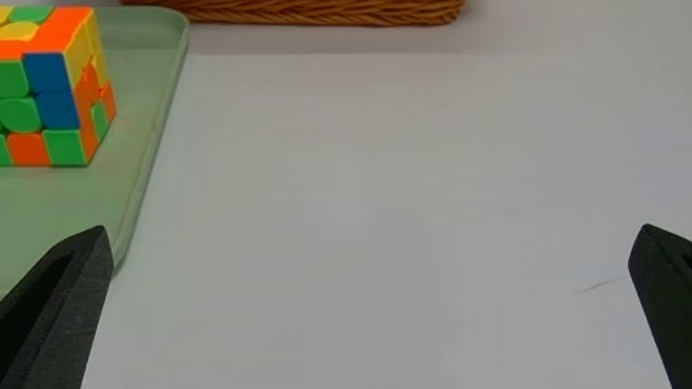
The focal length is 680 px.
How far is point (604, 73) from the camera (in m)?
0.401
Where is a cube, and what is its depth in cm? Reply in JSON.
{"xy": [22, 66], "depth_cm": 28.9}
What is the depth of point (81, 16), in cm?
31.4
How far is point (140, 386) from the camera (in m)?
0.233
